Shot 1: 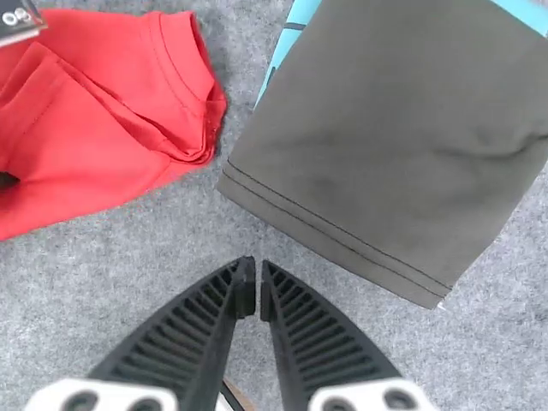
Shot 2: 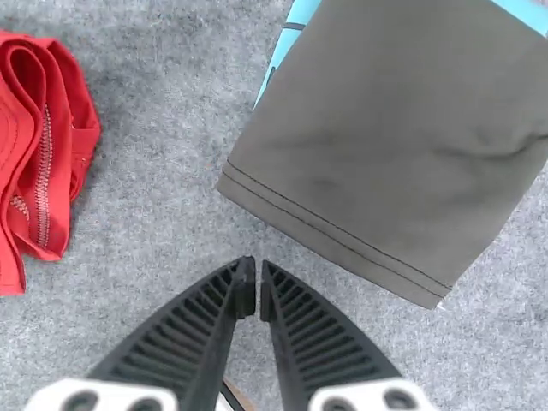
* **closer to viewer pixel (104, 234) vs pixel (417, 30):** Pixel (417, 30)
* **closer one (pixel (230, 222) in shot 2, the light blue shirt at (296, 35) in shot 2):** The light blue shirt at (296, 35) in shot 2
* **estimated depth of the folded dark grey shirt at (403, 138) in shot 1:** 22.2 cm
